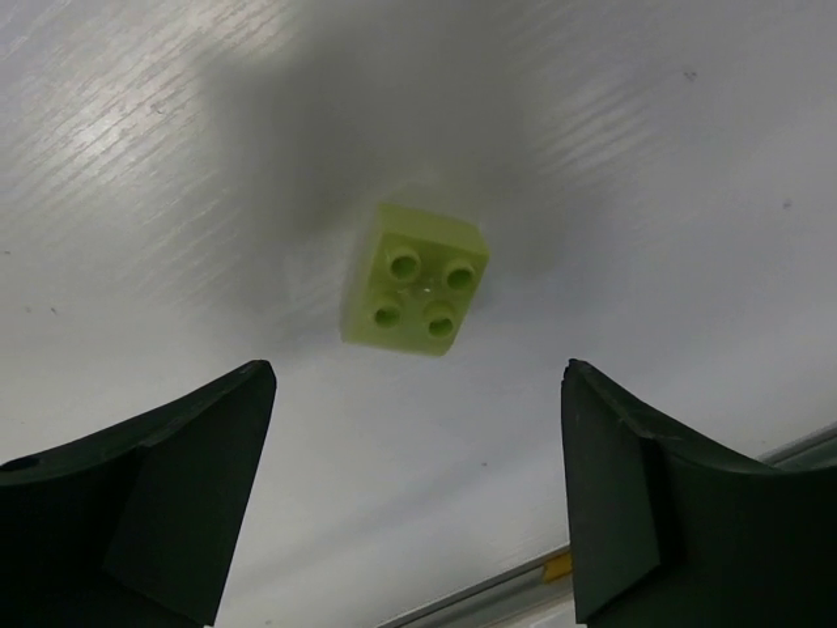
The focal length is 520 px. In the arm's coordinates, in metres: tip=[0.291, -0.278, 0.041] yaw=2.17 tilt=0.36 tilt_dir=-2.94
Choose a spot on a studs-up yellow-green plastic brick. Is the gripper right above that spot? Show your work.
Studs-up yellow-green plastic brick: pixel (416, 278)
Spot straight below the gripper: (393, 354)
Gap right in the picture: about 0.006 m
Gap up in the picture: about 0.027 m
Picture right, in the arm's axes = (cos(yaw), sin(yaw)) = (cos(2.17), sin(2.17)) = (-0.564, 0.826)
Picture up, in the arm's axes = (-sin(yaw), cos(yaw)) = (-0.826, -0.564)
Move = gap right * picture right + gap up * picture up = 0.006 * (-0.564, 0.826) + 0.027 * (-0.826, -0.564) = (-0.026, -0.010) m
New position = tip + move = (0.291, -0.278) + (-0.026, -0.010) = (0.265, -0.288) m
Length of the move = sqrt((-0.026)^2 + (-0.010)^2) = 0.028 m
Lined up (within 0.02 m)? 0.028 >= 0.02, so no
